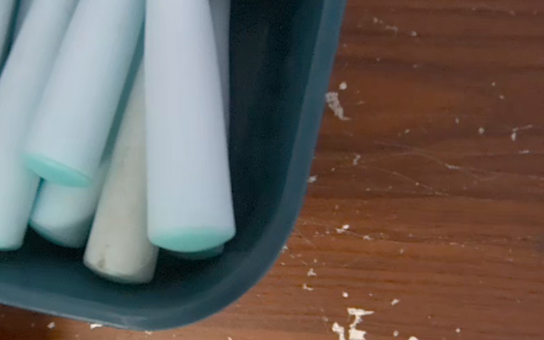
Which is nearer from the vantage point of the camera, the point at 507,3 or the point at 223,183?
the point at 223,183

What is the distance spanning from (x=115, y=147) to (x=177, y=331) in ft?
0.303

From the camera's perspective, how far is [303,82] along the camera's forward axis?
157 millimetres

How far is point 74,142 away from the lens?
14.8cm

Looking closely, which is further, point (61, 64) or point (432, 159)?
point (432, 159)

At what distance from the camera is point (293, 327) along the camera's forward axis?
215 millimetres

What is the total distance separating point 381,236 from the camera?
8.85 inches

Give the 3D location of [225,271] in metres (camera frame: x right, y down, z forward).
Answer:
(-0.016, 0.031, 0.149)

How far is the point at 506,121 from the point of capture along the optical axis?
0.773ft

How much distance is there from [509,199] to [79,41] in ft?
0.629

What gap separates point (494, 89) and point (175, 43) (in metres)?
0.149

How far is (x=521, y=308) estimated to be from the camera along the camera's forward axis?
231 millimetres

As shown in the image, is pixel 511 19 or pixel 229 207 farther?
pixel 511 19

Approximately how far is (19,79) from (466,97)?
0.621 feet

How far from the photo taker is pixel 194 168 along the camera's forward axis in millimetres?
143

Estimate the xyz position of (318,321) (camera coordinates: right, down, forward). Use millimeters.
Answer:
(20, 65, 217)

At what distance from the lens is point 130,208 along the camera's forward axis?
0.515ft

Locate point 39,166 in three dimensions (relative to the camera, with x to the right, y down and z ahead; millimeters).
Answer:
(-81, -2, 147)

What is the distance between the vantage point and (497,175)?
233 millimetres

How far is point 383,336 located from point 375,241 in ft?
0.132
